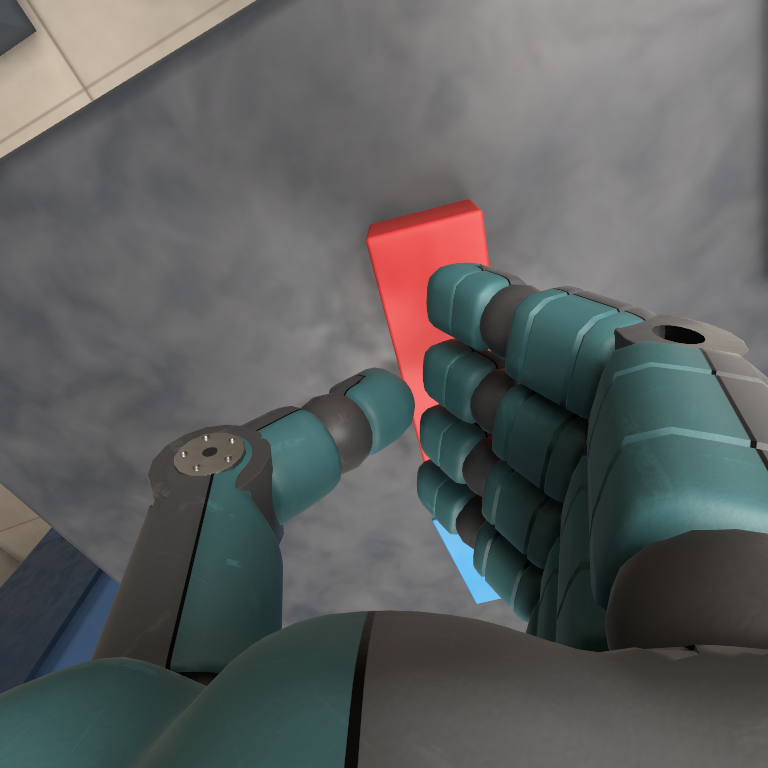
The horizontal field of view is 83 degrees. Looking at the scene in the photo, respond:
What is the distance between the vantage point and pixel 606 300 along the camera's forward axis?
0.356 ft

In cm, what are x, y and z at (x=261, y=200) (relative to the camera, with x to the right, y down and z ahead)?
(-6.4, -9.6, 22.6)

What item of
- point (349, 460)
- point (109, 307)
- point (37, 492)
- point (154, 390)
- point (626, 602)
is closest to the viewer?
point (626, 602)

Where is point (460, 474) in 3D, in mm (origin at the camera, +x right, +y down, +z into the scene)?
(28, 34, 160)

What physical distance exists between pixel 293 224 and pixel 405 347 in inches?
3.53

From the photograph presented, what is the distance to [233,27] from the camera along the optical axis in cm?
19.1

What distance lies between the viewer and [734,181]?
0.713ft

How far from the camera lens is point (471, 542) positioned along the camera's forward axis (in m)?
0.165

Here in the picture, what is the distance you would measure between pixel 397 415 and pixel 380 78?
0.519ft

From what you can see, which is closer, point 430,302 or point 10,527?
point 430,302

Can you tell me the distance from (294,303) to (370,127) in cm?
10.1

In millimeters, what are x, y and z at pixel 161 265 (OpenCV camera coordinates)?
(-126, -67, 245)

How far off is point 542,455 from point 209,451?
0.090 metres

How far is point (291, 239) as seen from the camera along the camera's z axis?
23.6cm

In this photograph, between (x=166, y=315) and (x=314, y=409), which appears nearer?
(x=314, y=409)

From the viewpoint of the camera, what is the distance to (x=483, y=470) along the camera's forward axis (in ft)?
0.488

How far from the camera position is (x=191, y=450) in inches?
4.59

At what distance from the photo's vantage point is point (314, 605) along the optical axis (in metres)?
0.409

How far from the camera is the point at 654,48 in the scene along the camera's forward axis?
191 mm

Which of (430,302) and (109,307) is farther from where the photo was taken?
(109,307)

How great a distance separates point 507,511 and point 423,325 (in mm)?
113

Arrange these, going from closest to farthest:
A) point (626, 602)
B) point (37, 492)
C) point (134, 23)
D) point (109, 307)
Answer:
point (626, 602), point (109, 307), point (37, 492), point (134, 23)

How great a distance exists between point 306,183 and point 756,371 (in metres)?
0.206
